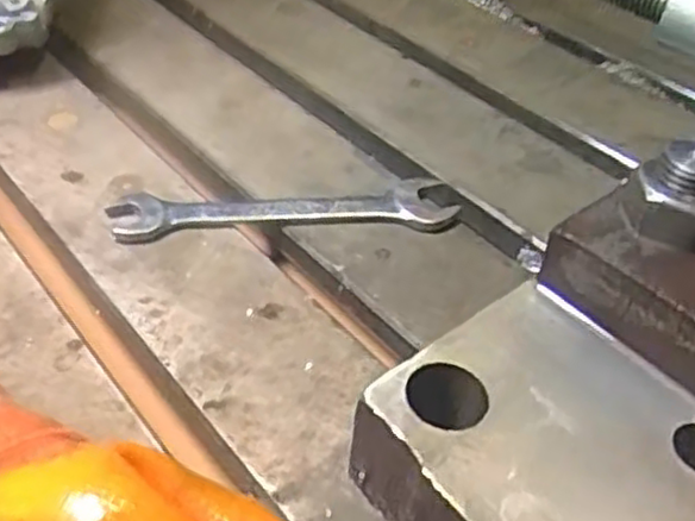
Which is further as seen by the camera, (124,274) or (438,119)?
(438,119)

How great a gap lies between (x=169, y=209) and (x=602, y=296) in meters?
0.258

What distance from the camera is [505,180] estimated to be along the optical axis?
1.524ft

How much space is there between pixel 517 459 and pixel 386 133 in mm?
325

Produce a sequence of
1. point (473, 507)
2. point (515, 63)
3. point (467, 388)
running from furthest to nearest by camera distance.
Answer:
point (515, 63), point (467, 388), point (473, 507)

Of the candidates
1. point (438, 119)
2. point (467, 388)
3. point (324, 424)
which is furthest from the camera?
point (438, 119)

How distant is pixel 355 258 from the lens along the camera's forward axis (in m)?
0.410

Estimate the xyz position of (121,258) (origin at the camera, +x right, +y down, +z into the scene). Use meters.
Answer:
(-0.113, -0.001, 0.394)

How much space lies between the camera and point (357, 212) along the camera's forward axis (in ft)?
1.403

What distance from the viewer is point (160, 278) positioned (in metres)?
0.389

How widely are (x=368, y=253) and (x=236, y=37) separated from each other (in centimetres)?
24.2

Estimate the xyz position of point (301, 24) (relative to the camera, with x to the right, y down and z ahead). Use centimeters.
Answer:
(-3.4, -17.5, 58.6)

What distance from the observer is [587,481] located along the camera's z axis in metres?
0.185

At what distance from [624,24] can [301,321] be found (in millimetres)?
355

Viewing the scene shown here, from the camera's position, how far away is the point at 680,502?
18.3cm

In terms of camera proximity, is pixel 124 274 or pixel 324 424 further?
pixel 124 274

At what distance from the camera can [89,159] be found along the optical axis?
1.479 ft

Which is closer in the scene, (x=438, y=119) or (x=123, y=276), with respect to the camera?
(x=123, y=276)

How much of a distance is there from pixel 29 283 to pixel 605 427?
28.3cm

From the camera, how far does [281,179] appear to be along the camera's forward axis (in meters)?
0.451

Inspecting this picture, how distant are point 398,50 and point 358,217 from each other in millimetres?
187

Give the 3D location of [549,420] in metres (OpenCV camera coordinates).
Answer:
(0.047, 0.037, 0.195)

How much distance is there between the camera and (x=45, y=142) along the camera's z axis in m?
0.459
